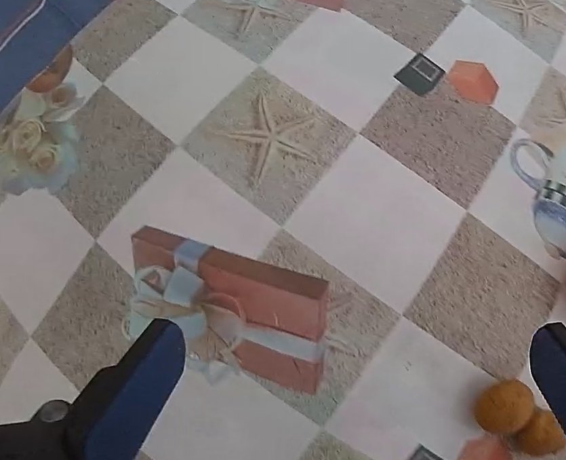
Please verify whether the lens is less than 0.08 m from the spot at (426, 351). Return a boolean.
False
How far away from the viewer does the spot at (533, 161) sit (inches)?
Around 7.5 in.
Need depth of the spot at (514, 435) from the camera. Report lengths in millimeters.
About 157 mm from the camera.
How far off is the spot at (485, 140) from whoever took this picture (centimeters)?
19.4 cm or so.
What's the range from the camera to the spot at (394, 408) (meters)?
I'd say 0.164 m.
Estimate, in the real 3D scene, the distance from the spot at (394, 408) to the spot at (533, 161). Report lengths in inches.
About 5.7 in apart.
